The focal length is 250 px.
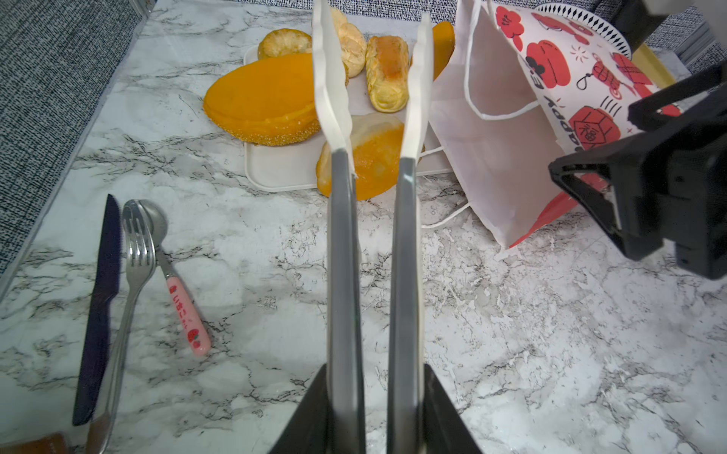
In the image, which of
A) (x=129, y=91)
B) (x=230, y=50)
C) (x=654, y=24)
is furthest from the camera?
(x=654, y=24)

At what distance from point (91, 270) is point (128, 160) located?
0.132 m

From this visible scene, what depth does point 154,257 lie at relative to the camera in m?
0.267

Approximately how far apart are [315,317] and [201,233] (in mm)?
160

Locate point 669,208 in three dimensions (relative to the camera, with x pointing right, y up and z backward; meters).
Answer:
(0.155, 0.012, -0.132)

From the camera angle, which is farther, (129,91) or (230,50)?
(230,50)

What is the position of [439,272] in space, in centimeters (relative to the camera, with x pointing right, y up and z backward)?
(8.0, -4.6, -30.2)

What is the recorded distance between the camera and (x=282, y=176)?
326mm

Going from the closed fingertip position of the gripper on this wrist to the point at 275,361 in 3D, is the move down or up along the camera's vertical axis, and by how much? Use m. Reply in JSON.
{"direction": "down", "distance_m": 0.068}

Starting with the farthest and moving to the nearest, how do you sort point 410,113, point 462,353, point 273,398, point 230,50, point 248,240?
point 230,50 > point 248,240 > point 462,353 > point 273,398 > point 410,113

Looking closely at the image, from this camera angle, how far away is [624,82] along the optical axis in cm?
25.5

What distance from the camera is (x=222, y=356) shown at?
243 millimetres

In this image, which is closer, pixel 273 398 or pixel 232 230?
pixel 273 398

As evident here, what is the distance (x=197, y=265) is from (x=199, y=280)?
0.017 meters

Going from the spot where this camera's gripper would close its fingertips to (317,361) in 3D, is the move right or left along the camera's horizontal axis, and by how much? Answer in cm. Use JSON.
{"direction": "left", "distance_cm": 5.3}

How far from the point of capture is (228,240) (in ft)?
0.947

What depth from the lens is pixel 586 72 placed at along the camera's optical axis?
24.6 cm

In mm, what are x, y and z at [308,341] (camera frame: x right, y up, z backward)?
(-64, -105, -257)

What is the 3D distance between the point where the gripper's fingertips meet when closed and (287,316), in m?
0.193

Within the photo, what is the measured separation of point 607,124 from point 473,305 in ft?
0.677

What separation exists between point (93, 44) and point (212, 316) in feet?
1.526

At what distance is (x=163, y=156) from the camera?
0.322 metres

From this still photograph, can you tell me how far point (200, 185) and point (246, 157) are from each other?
0.064 m

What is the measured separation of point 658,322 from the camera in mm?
311

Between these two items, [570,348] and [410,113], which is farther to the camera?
[570,348]

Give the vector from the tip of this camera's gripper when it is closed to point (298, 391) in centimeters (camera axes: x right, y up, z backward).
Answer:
(-6.9, -9.1, -14.4)

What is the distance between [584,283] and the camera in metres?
0.320
